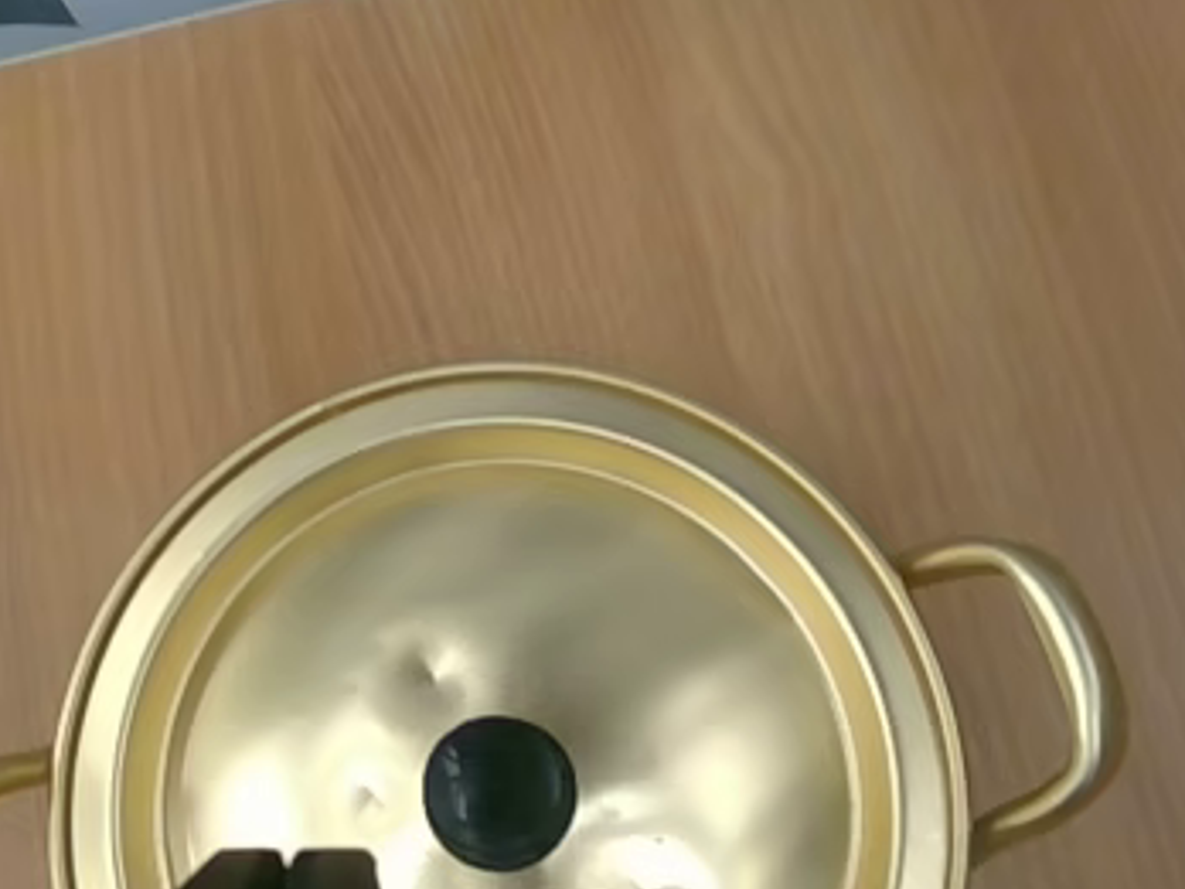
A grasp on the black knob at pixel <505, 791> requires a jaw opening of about 3 cm.
